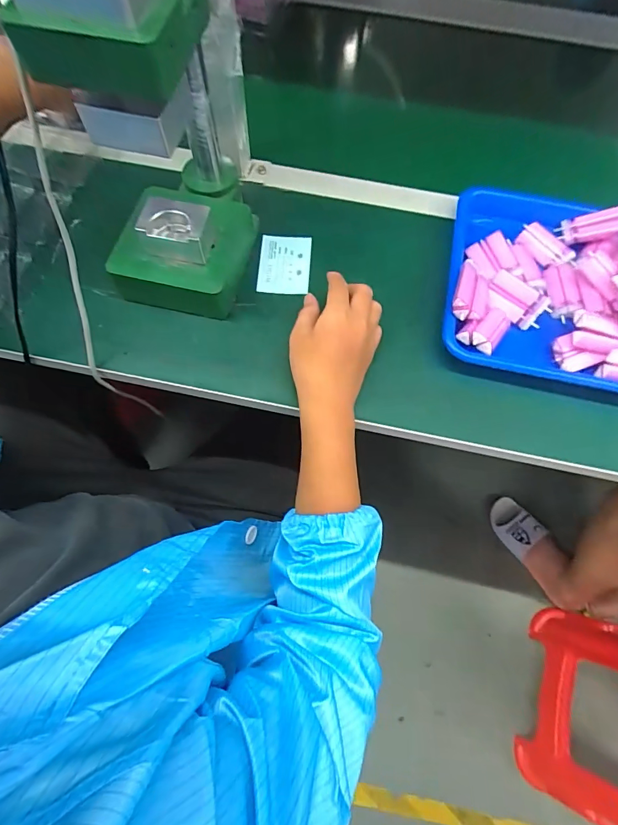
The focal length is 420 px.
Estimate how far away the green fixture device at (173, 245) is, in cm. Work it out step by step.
Endpoints: (118, 237), (248, 264)
Physical size ≈ 14.3 cm
Apparent size = √((248 - 118)² + (264 - 237)²) = 133 px
Distance = focal length × physical size / apparent size = 420 × 14.3 / 133 = 45.2 cm
